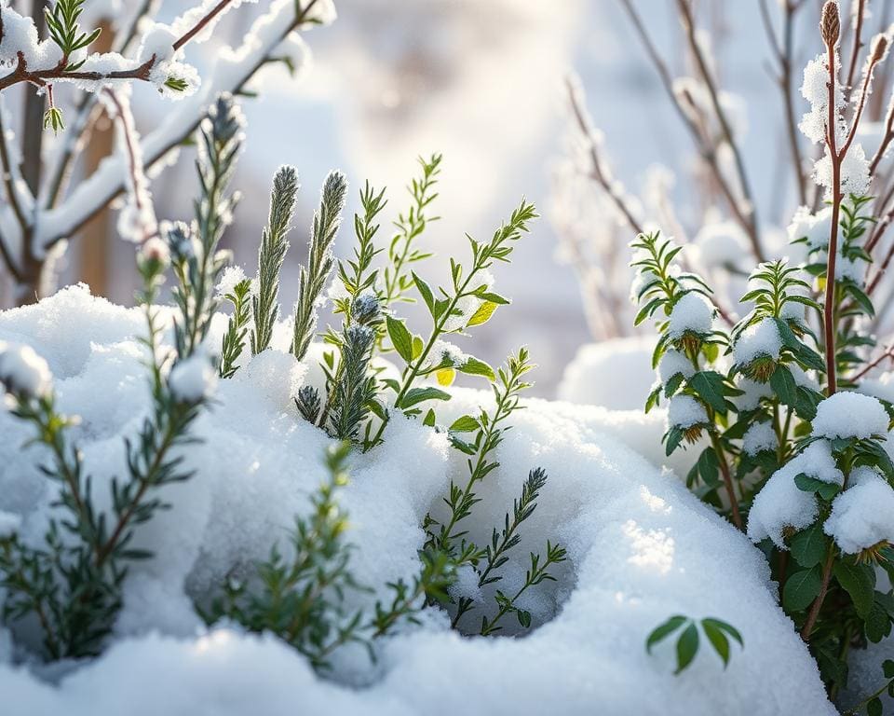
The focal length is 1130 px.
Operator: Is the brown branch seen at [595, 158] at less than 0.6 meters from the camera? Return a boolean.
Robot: false
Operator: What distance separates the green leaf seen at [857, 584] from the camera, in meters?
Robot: 0.743 meters
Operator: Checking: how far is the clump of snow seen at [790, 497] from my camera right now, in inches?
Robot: 29.5 inches
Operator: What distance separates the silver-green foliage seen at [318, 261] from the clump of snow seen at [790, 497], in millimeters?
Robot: 353 millimeters
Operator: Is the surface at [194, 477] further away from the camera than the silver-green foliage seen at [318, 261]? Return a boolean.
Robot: false
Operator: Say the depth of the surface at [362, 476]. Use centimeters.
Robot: 74.6 centimeters
